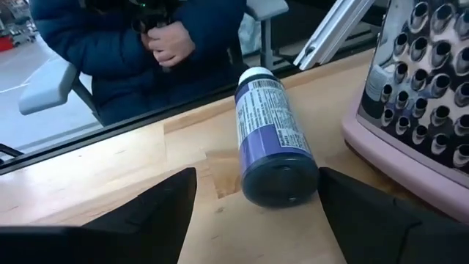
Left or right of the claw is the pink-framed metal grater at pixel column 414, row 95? right
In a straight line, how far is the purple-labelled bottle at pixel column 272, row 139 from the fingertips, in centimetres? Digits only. 2.0
